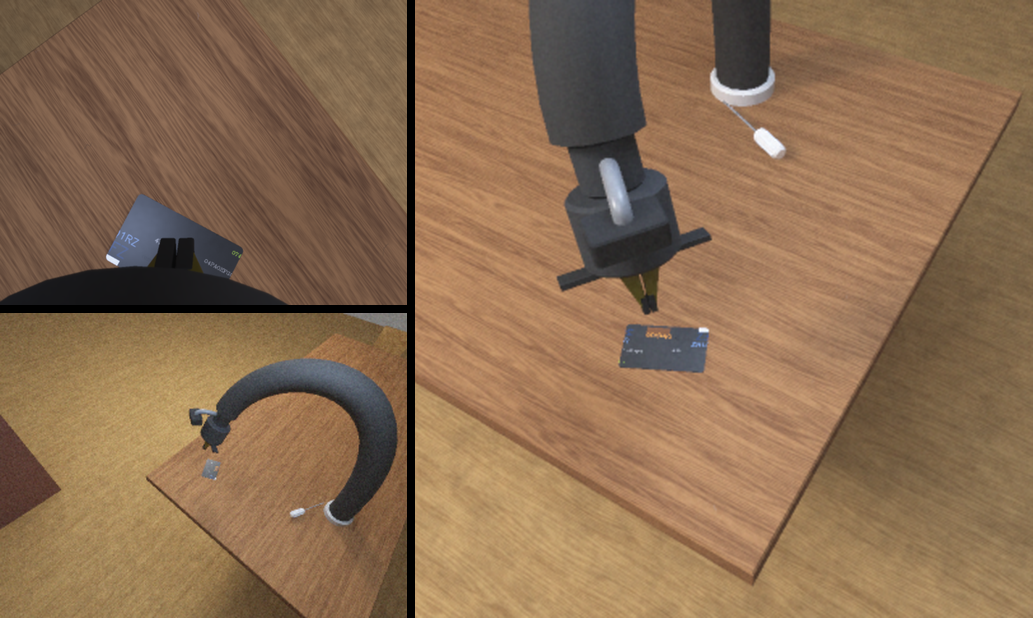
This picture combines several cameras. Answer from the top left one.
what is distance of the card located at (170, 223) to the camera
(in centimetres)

Estimated at 21.8 cm.

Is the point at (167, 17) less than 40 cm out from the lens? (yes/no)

yes

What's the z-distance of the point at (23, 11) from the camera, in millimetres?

Looks like 1023 mm.

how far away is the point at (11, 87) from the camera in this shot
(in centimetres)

It's about 22.9 cm away.

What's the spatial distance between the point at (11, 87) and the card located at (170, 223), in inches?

Roughly 6.3 in.

